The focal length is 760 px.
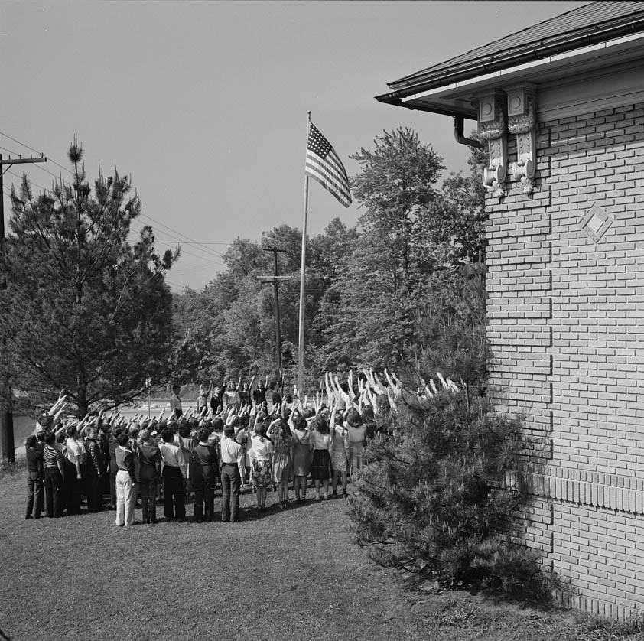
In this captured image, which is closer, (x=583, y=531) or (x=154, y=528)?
(x=583, y=531)

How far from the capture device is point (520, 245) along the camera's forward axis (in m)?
8.71

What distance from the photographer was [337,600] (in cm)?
912

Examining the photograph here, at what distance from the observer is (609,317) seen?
26.4 feet

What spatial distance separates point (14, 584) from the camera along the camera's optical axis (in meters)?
10.1

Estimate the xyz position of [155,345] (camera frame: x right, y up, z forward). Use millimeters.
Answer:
(-4539, -678, 20875)

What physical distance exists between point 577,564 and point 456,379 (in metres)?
2.41

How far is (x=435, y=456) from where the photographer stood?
8992mm

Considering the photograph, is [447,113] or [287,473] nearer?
[447,113]

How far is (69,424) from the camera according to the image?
15.9 m

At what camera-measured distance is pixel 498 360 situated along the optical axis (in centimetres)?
895

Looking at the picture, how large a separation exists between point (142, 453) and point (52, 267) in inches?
342

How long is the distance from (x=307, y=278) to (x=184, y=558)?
42233 mm

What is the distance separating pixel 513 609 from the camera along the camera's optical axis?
332 inches

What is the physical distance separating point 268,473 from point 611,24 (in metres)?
9.38

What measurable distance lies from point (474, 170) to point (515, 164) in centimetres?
2745

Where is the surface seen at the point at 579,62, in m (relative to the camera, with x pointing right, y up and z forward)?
(2.63, 2.64, 7.82)

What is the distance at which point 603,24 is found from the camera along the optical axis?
24.0 feet

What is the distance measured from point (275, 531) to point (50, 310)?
9798 millimetres

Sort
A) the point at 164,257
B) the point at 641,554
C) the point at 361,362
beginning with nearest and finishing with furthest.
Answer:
the point at 641,554 → the point at 164,257 → the point at 361,362

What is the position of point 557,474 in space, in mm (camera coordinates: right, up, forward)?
(2584, -1694, 8406)

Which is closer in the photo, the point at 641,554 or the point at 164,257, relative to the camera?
the point at 641,554

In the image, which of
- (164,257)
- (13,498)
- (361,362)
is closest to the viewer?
(13,498)
